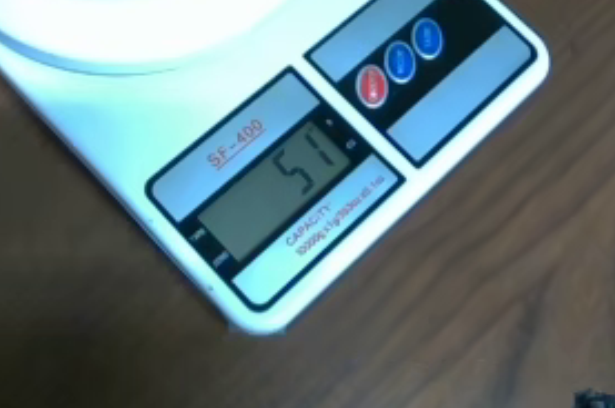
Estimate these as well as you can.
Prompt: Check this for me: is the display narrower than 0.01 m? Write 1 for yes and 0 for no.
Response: 0

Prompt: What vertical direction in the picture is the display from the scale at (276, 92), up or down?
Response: down

